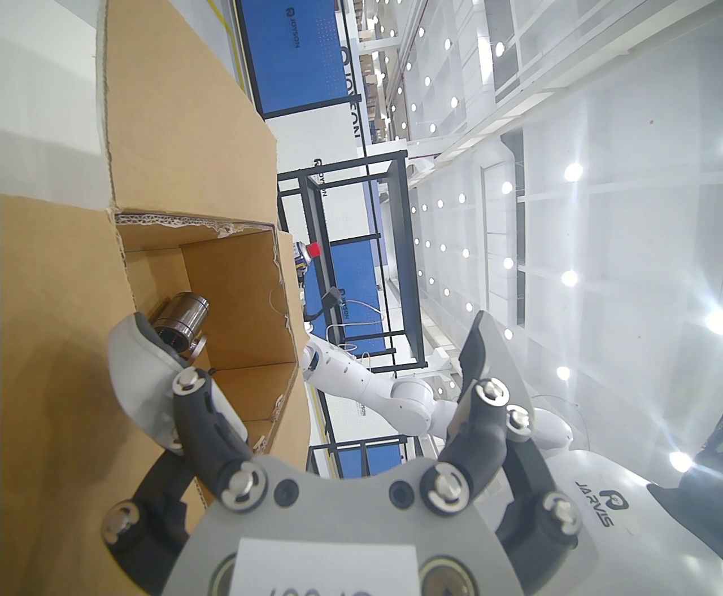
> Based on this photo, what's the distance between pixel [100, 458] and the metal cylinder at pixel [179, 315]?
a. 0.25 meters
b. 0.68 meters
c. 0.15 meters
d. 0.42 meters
a. 0.25 meters
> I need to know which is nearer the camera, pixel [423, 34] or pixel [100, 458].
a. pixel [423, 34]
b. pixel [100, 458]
b. pixel [100, 458]
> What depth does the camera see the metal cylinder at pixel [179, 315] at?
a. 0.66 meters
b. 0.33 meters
b. 0.33 meters
